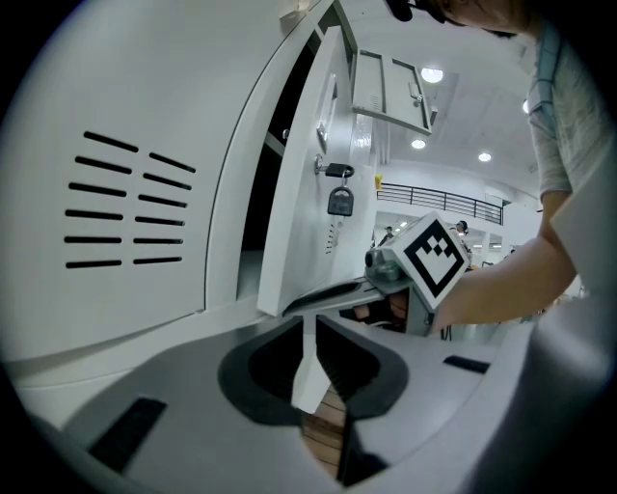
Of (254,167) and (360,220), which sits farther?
(360,220)

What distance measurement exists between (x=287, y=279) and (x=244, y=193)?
8.0cm

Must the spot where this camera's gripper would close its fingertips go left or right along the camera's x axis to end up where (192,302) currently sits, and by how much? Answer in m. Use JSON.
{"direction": "left", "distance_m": 0.091}

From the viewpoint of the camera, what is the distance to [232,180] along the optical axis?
97 millimetres

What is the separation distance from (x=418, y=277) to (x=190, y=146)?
0.185m

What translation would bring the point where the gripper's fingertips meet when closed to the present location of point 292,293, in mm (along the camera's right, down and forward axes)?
(-24, -7, 29)

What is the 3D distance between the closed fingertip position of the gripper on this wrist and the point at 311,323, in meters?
0.032

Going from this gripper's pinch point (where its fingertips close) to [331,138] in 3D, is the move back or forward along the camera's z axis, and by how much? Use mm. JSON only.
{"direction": "forward", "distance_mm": 50}

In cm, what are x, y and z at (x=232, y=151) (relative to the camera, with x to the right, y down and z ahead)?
(-5.6, -7.0, 8.8)

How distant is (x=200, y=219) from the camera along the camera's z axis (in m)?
0.081

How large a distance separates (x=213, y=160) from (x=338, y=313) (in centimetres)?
15.5

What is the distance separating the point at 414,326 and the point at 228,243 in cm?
17.3

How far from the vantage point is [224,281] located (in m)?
0.108

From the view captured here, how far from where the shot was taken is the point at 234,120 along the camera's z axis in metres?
0.079

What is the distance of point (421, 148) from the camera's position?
12.675 feet

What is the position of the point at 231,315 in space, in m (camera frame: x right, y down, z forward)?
(-0.072, 0.064, 0.119)

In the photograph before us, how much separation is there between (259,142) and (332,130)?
107mm

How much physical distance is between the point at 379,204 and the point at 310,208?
636.3cm

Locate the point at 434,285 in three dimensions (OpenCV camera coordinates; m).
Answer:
(0.107, 0.033, 0.100)

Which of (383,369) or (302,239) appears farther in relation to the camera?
(302,239)

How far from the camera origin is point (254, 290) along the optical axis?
0.497ft

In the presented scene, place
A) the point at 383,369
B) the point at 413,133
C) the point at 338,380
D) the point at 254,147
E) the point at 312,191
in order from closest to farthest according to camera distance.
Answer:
the point at 383,369 < the point at 338,380 < the point at 254,147 < the point at 312,191 < the point at 413,133

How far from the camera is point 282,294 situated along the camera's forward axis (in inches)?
4.55

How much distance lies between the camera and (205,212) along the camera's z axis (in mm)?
84

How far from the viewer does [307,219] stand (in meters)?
0.138

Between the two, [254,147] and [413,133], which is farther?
[413,133]

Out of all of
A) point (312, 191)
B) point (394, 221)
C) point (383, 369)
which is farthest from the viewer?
point (394, 221)
